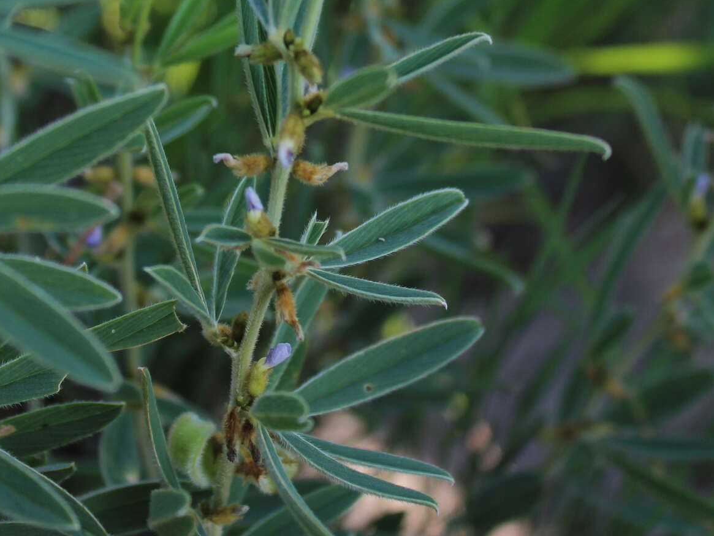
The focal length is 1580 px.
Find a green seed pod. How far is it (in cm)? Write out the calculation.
Pixel: (192, 448)
Edges: (185, 411), (203, 488)
Apparent size = √((203 - 185)² + (488 - 411)²) = 79 px
True size ≈ 1.2 cm
Depth = focal length · true size / apparent size = 1580 · 1.2 / 79 = 24.0 cm
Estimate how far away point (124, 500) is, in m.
0.269
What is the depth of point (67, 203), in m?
0.202
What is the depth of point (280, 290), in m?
0.234
